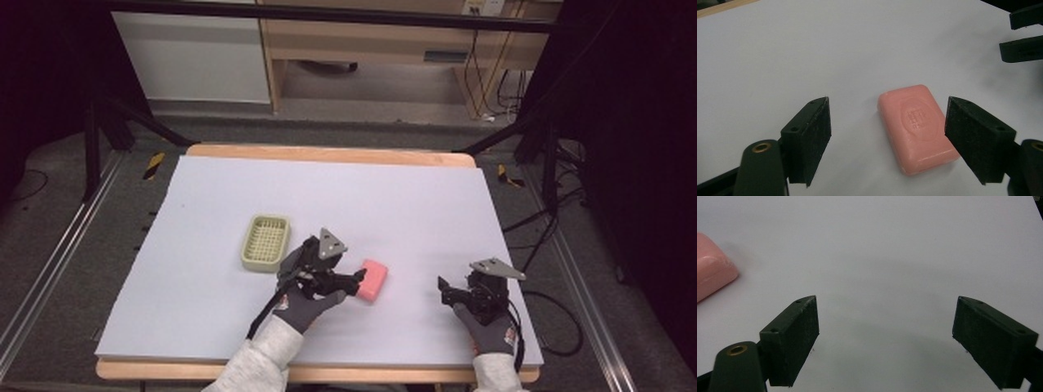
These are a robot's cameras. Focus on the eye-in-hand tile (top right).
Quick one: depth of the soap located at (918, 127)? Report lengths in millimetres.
approximately 151 mm
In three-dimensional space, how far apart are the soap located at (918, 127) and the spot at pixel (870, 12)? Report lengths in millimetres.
approximately 231 mm
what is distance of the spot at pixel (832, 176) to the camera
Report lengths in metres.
approximately 0.153 m
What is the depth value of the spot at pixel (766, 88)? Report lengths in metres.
approximately 0.205 m
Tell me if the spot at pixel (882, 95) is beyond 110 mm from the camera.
yep
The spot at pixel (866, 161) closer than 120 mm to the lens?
nope
